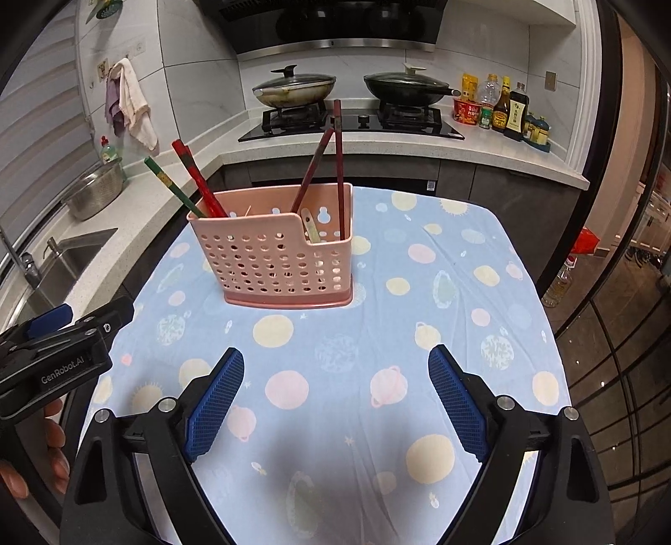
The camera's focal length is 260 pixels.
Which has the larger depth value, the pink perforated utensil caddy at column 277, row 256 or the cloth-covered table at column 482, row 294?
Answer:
the cloth-covered table
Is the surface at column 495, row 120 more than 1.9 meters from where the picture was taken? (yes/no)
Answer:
no
